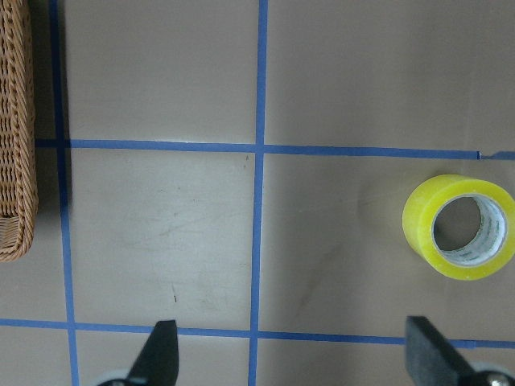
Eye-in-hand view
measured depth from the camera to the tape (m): 0.408
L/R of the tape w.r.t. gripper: right
